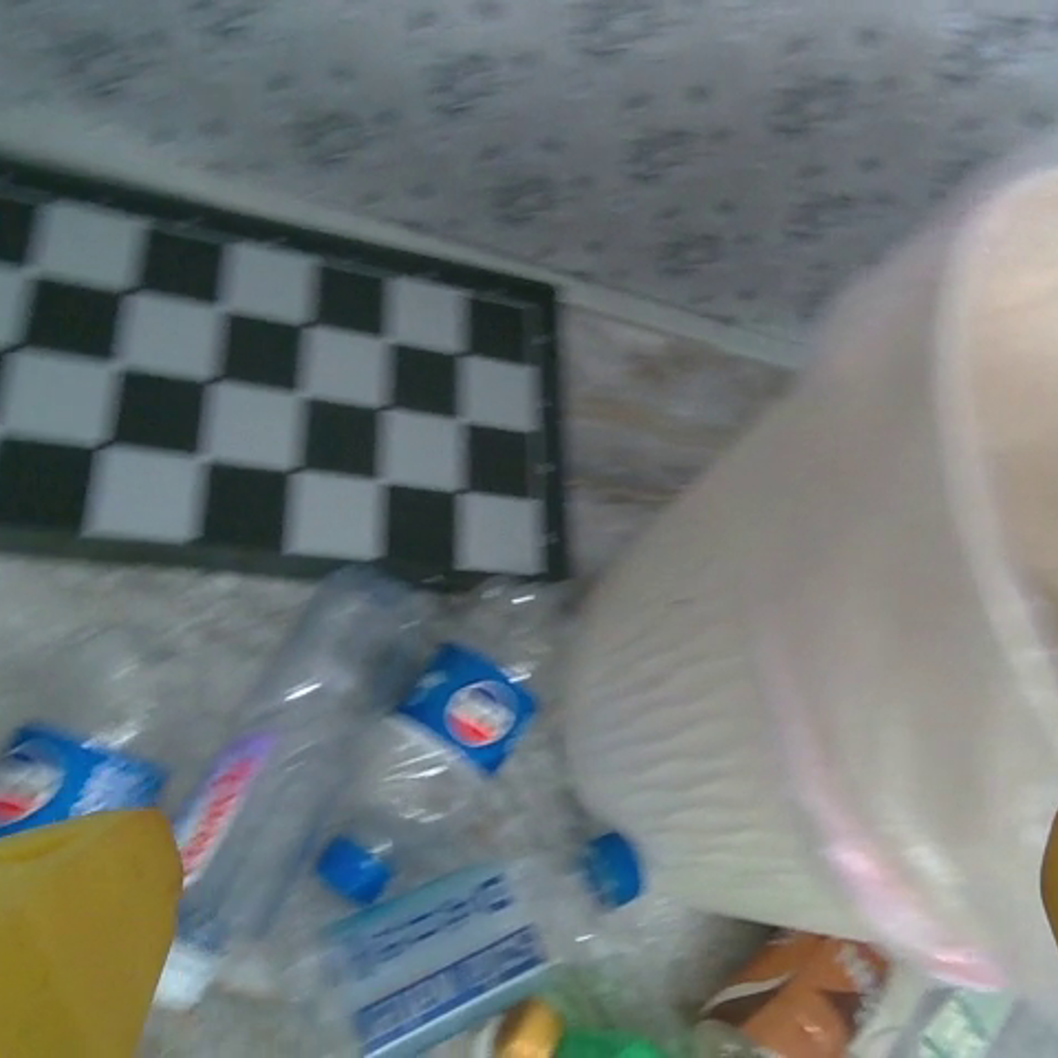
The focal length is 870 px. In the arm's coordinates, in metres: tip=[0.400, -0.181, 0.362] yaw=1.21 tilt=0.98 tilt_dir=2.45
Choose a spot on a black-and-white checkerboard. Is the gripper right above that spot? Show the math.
Black-and-white checkerboard: pixel (126, 373)
Going straight down, the gripper lands at: (274, 921)
Offset right in the image ≈ -0.100 m
Offset up in the image ≈ 0.221 m
Image right, in the arm's axes = (cos(yaw), sin(yaw)) = (cos(1.21), sin(1.21)) = (0.353, 0.936)
Image up, in the arm's axes = (-sin(yaw), cos(yaw)) = (-0.936, 0.353)
Move = offset right × image right + offset up × image up = -0.100 × (0.353, 0.936) + 0.221 × (-0.936, 0.353) = (-0.242, -0.016) m
Goal = tip + move = (0.400, -0.181) + (-0.242, -0.016) = (0.158, -0.197) m
Length of the move = √((-0.242)² + (-0.016)²) = 0.243 m
Lined up (within 0.02 m)? 0.243 ≥ 0.02, so no
